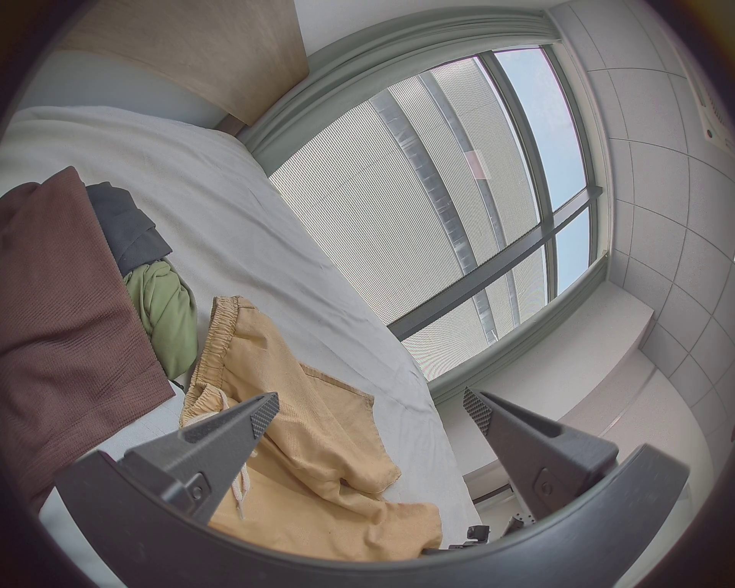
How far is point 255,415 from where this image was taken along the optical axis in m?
0.067

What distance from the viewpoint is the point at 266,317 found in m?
0.256

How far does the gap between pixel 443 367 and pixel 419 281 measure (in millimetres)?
951

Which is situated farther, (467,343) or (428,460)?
(467,343)

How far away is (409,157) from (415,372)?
1379mm

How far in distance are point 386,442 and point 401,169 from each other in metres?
1.268

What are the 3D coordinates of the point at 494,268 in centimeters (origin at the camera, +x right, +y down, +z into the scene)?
(96.8, -19.3, 136.0)

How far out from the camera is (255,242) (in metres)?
0.454

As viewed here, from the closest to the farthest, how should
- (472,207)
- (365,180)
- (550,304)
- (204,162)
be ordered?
(204,162) < (365,180) < (472,207) < (550,304)

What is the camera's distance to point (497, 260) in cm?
138.0

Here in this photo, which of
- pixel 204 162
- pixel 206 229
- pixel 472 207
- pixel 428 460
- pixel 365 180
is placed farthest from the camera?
pixel 472 207

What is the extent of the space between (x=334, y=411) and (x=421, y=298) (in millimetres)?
1250

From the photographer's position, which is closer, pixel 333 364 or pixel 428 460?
pixel 333 364

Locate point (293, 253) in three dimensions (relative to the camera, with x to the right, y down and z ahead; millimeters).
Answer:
(-251, -139, 644)

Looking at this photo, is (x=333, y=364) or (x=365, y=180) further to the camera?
(x=365, y=180)

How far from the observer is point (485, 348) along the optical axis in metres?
1.773

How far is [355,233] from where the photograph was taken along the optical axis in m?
1.171

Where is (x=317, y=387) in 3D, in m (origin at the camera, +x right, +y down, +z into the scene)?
(-0.099, 0.187, 0.368)

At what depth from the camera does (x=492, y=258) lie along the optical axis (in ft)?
4.661

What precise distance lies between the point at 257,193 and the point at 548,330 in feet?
8.684

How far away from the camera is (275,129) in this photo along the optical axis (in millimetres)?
717

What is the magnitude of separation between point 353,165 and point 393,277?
2.461 feet

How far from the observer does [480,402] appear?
0.074 m
